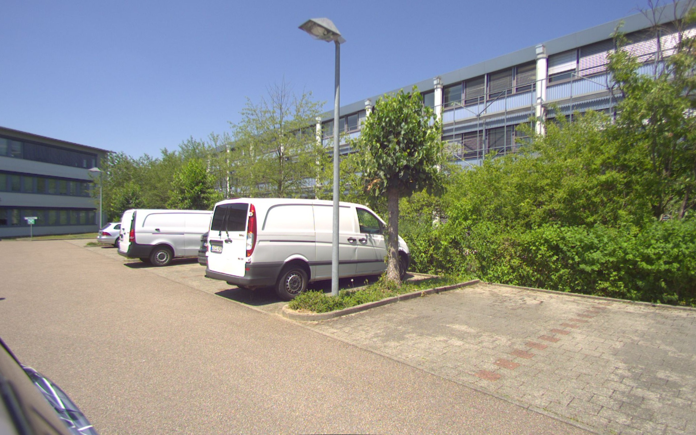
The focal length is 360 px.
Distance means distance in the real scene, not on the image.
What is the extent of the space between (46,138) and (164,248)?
117ft

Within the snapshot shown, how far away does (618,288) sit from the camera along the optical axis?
6.77 metres

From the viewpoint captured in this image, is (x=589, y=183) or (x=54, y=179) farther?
(x=54, y=179)

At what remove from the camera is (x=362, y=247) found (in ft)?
26.0

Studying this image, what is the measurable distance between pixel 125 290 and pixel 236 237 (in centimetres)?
354

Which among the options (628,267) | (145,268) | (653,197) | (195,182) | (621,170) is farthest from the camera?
(195,182)

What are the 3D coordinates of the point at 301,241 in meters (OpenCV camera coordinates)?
(-0.77, 0.47, 6.79)

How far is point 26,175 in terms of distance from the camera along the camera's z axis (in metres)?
35.5

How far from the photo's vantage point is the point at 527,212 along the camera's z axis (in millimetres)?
8626

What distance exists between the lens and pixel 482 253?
8.93 metres

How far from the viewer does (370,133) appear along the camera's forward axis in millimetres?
6938

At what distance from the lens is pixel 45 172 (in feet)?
123

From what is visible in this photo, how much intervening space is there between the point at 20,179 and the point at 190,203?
106 feet

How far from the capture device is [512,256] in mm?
8213

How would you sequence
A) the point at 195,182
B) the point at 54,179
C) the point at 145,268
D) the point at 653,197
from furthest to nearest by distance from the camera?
the point at 54,179 → the point at 195,182 → the point at 145,268 → the point at 653,197

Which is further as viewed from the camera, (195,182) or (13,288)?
(195,182)

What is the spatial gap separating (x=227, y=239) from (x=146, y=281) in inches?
156

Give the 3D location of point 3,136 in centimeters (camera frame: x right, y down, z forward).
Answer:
(-3136, -715, 3341)

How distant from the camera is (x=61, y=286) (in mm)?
8518

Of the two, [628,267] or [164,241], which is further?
[164,241]

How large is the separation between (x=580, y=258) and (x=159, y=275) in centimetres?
1036

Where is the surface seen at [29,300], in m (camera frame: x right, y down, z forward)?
(-6.04, 1.59, 6.99)

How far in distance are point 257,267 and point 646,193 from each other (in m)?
7.90
